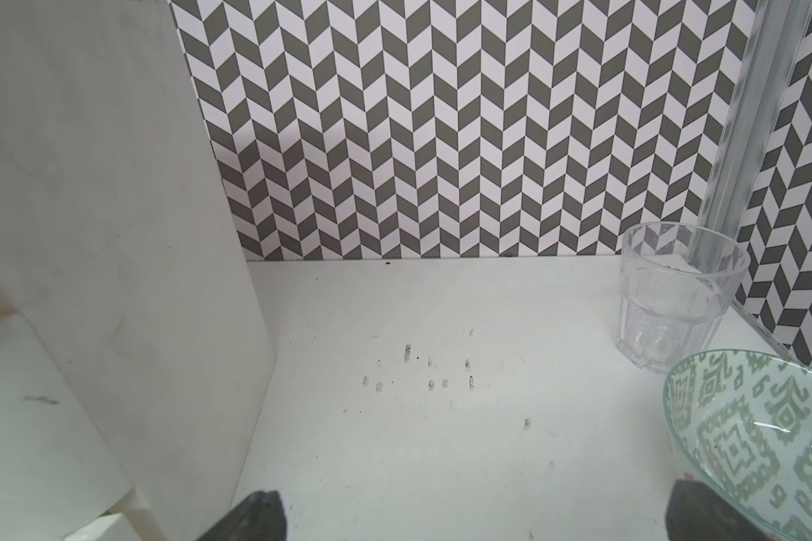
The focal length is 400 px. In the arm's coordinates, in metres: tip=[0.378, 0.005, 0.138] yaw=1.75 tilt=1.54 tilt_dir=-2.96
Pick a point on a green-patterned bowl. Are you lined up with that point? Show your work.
Green-patterned bowl: at (805, 453)
Spot straight below the gripper: below the picture
Gap right in the picture ≈ 0.199 m
Gap up in the picture ≈ 0.096 m
Picture right, in the arm's axes = (cos(yaw), sin(yaw)) = (cos(1.75), sin(1.75)) = (-0.178, 0.984)
Picture up, in the arm's axes = (-sin(yaw), cos(yaw)) = (-0.984, -0.178)
Move = gap right · picture right + gap up · picture up = 0.199 · (-0.178, 0.984) + 0.096 · (-0.984, -0.178) = (-0.130, 0.179) m
Goal = tip + move = (0.378, 0.005) + (-0.130, 0.179) = (0.248, 0.184) m
Length of the move = √((-0.130)² + 0.179²) = 0.221 m
Lined up (within 0.02 m)? 0.221 ≥ 0.02, so no
